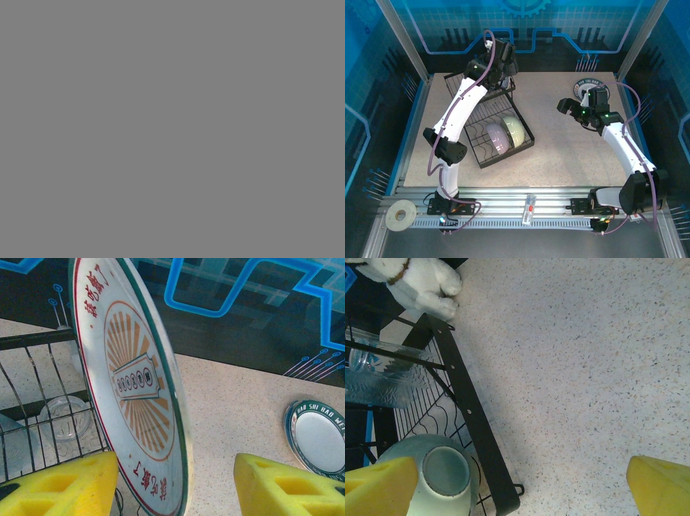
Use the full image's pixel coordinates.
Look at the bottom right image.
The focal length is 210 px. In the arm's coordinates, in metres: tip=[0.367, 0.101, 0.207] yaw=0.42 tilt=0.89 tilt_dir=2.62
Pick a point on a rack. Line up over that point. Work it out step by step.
Rack: pixel (465, 402)
Going straight down, the gripper lands at: (618, 447)
Offset right in the image ≈ -0.207 m
Offset up in the image ≈ 0.066 m
Image right, in the arm's axes = (cos(yaw), sin(yaw)) = (cos(0.42), sin(0.42)) = (0.913, 0.408)
Image up, in the arm's axes = (-sin(yaw), cos(yaw)) = (-0.408, 0.913)
Move = offset right × image right + offset up × image up = -0.207 × (0.913, 0.408) + 0.066 × (-0.408, 0.913) = (-0.216, -0.024) m
New position = tip + move = (0.367, 0.101) + (-0.216, -0.024) = (0.151, 0.077) m
Length of the move = √((-0.216)² + (-0.024)²) = 0.217 m
Lined up before the move (within 0.02 m)? 0.217 ≥ 0.02, so no
